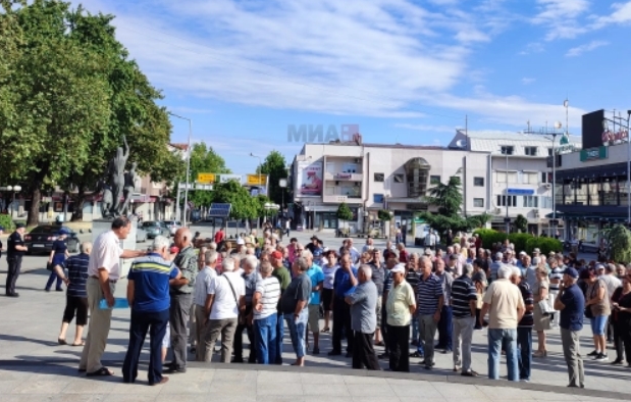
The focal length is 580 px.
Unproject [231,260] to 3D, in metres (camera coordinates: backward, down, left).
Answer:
(-8.25, 0.84, 1.19)

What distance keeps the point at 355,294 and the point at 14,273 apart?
992 centimetres

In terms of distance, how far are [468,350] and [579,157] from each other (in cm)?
4761

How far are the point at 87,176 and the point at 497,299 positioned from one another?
47375 mm

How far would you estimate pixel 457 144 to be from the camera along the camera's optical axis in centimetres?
7712

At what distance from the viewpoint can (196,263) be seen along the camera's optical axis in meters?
8.54

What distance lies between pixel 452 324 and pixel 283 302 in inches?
118

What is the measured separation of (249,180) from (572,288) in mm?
57810

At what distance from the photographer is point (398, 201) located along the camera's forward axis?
67.6 m

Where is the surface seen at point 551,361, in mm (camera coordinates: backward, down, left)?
(-10345, 2822, -4164)

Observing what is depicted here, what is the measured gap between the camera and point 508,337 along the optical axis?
8.08 m

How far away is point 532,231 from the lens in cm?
6522

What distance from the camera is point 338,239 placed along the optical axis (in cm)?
5104

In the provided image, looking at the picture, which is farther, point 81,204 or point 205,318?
point 81,204

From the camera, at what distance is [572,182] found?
171 feet

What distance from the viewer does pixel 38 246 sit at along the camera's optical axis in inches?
1036

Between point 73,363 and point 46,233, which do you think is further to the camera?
point 46,233

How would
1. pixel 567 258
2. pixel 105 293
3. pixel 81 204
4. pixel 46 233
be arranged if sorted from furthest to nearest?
pixel 81 204
pixel 46 233
pixel 567 258
pixel 105 293

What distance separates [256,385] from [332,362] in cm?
256

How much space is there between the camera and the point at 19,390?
21.4 ft

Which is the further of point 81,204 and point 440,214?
point 81,204

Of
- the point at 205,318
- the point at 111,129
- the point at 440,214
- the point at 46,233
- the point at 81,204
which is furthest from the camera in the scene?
the point at 81,204

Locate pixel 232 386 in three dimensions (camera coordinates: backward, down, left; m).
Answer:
(-6.92, 2.18, 0.98)
